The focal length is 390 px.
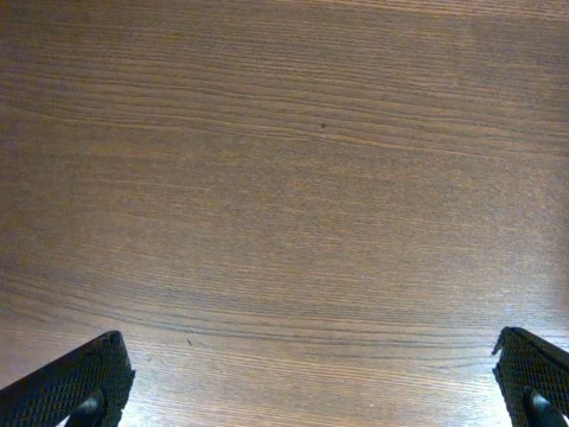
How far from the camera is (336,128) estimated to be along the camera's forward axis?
29.7cm

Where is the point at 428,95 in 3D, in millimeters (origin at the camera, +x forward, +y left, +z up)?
(286, -110, 90)

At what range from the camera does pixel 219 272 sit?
0.317 metres

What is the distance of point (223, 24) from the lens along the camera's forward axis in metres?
0.305

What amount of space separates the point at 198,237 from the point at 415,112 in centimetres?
19.8

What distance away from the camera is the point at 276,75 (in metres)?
0.302

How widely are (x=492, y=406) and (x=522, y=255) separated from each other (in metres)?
0.124

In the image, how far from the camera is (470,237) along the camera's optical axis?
0.288m

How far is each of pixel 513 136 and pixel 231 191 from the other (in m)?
0.223

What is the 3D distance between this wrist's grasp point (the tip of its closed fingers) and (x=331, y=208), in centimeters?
21.2

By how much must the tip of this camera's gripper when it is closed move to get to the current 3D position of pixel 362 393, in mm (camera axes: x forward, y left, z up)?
(212, -56, -112)

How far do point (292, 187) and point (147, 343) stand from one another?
17.7 centimetres

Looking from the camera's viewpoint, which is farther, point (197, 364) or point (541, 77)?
point (197, 364)

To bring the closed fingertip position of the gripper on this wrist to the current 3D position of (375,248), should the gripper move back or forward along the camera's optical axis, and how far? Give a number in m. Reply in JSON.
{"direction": "forward", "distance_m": 0.204}

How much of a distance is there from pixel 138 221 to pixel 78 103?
0.107 meters

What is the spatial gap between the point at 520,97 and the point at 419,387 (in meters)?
0.240

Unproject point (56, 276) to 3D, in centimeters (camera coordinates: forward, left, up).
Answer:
(33.8, 19.0, -5.3)

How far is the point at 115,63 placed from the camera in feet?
1.048

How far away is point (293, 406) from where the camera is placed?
1.036ft

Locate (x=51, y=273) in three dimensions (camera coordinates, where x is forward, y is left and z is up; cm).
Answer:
(33.8, 19.4, -5.0)

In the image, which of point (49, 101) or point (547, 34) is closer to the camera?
point (547, 34)

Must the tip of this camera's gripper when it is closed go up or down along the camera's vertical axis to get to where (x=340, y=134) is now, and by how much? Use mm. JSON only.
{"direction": "up", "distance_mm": 95}

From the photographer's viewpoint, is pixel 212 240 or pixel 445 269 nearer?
pixel 445 269

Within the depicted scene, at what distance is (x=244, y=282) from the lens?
0.315 meters

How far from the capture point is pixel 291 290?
1.017ft
